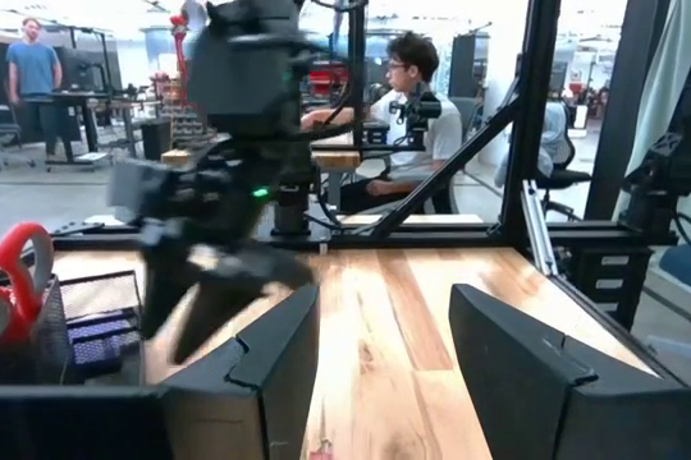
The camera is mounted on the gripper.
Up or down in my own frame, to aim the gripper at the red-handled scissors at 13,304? You'd move down.
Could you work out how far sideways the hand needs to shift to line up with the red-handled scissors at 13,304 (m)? Looks like 0.211 m to the left.
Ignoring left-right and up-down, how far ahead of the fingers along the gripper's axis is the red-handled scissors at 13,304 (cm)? 11.6 cm forward.
